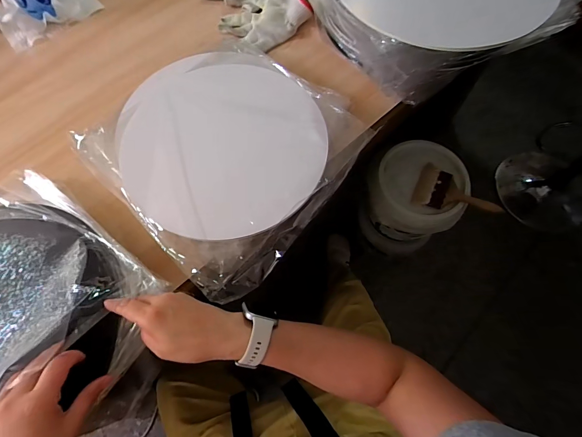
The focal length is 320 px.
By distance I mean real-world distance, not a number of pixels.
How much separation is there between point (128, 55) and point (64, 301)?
477mm

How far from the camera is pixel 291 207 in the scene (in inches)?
17.15

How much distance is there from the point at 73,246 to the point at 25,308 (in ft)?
0.274

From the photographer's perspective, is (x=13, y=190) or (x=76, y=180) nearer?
(x=13, y=190)

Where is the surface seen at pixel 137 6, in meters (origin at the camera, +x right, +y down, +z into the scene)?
(-0.314, -0.433, 0.660)

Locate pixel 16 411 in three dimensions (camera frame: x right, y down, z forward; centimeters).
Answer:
(-23.3, 16.4, 27.4)

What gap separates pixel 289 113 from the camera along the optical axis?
1.642 ft

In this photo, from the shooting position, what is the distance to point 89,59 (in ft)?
2.011

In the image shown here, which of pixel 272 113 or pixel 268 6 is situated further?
pixel 268 6

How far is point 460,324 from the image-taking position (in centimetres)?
123.2

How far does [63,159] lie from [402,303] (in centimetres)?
114.0

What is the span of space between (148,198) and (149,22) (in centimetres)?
41.3

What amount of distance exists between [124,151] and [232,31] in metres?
0.304

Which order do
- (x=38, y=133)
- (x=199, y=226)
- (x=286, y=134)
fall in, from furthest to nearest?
(x=38, y=133) → (x=286, y=134) → (x=199, y=226)

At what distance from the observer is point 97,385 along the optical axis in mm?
336

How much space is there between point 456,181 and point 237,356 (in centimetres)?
80.2

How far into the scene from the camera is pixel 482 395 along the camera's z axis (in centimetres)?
119.7

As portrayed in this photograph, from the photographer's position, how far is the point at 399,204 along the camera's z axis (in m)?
0.876

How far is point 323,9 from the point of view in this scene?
60.9 cm

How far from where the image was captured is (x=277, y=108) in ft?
1.663

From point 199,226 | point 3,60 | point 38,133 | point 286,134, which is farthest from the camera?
point 3,60

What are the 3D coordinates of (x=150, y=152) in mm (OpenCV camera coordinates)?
(-206, -96, 475)

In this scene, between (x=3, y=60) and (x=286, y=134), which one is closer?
(x=286, y=134)
